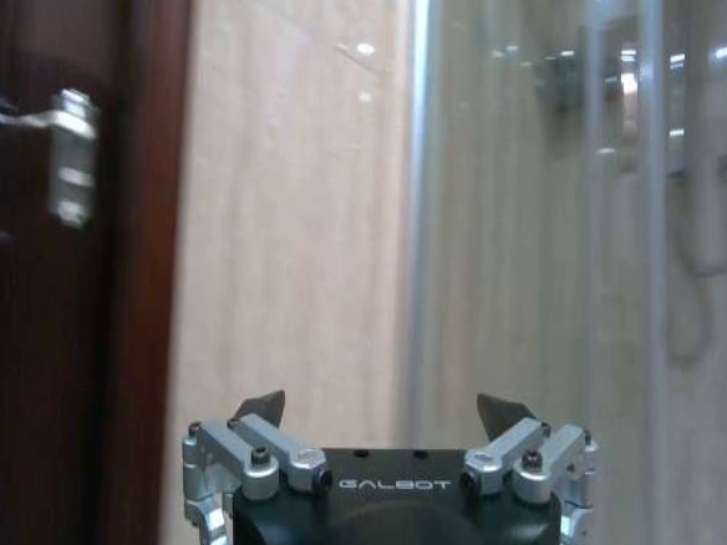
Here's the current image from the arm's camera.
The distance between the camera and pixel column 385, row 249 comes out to eight hundred twenty-six millimetres.
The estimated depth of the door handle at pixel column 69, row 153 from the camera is five hundred sixty millimetres.
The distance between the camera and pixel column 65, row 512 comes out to five hundred seventy-one millimetres.
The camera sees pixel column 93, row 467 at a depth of five hundred eighty-six millimetres.
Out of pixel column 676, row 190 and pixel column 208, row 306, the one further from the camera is pixel column 676, row 190.
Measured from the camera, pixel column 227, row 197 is six hundred ten millimetres away.
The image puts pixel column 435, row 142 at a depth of eight hundred ninety-four millimetres.
